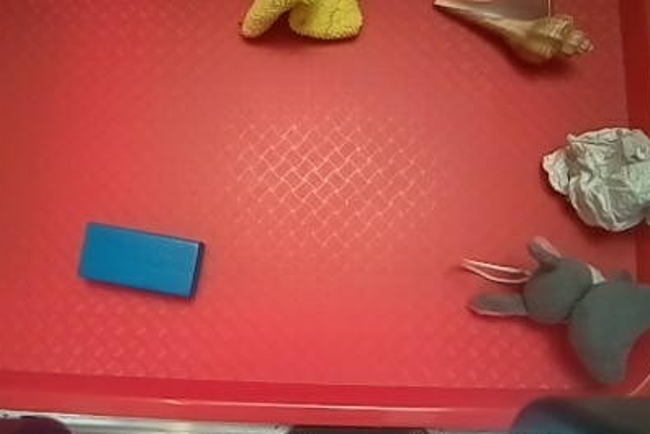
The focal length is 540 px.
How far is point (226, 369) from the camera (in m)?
0.30
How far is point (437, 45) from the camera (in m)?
0.32
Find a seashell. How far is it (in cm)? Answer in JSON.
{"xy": [521, 27], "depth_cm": 30.7}
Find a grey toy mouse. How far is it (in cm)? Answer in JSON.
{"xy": [583, 305], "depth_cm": 27.2}
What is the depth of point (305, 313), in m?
0.30
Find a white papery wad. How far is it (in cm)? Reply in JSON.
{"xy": [616, 179], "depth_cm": 28.0}
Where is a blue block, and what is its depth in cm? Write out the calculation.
Pixel: (143, 259)
Endpoints: (81, 250), (199, 271)
Span in the image = √((199 - 81)² + (271 - 250)²) = 120 px
Real span ≈ 6.9 cm
Depth = focal length × real span / span in the image = 540 × 6.9 / 120 = 31.1 cm
